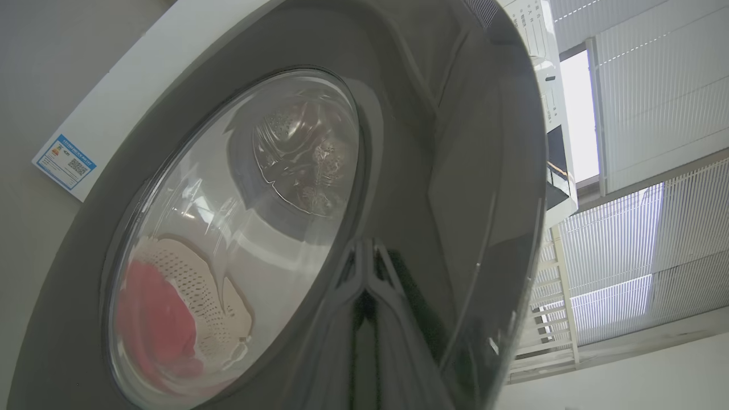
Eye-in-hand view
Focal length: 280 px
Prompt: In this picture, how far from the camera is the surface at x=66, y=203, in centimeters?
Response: From the lens, the surface at x=66, y=203 is about 49.1cm away.

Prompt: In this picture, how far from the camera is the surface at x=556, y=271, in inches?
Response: In this image, the depth of the surface at x=556, y=271 is roughly 64.1in.

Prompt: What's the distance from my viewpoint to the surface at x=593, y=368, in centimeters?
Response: The distance between the lens and the surface at x=593, y=368 is 202.8cm.

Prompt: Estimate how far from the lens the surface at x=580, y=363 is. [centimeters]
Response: The distance from the camera to the surface at x=580, y=363 is 205.9cm.

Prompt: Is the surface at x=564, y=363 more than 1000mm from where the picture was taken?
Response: Yes.

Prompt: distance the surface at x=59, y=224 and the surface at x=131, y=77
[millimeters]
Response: In the real scene, the surface at x=59, y=224 and the surface at x=131, y=77 are separated by 329mm, point to point.

